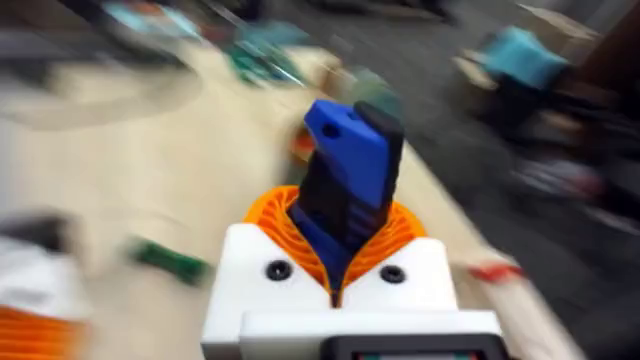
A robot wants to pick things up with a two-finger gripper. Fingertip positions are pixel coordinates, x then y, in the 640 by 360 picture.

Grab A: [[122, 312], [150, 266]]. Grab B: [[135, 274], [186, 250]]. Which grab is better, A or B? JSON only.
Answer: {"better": "B", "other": "misses"}

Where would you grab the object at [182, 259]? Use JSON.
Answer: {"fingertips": [[158, 285], [179, 244]]}

